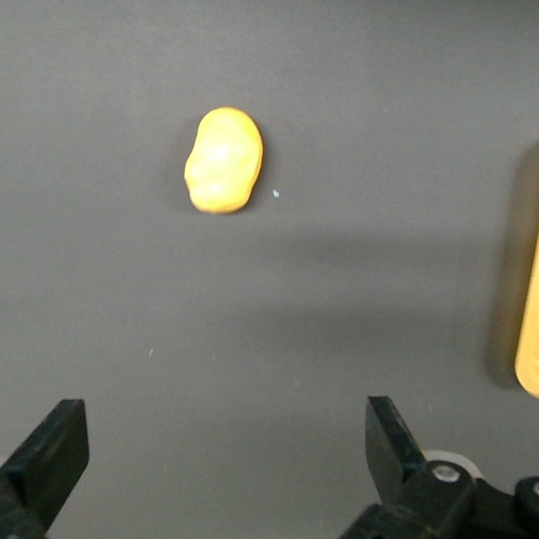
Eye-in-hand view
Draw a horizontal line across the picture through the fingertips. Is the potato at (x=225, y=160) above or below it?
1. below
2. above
2.
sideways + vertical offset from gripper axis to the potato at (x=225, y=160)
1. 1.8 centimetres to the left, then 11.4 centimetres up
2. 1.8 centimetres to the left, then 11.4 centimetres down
1.
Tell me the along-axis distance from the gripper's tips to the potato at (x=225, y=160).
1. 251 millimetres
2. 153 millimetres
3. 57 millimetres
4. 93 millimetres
1.
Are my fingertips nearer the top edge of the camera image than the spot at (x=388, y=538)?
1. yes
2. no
1.
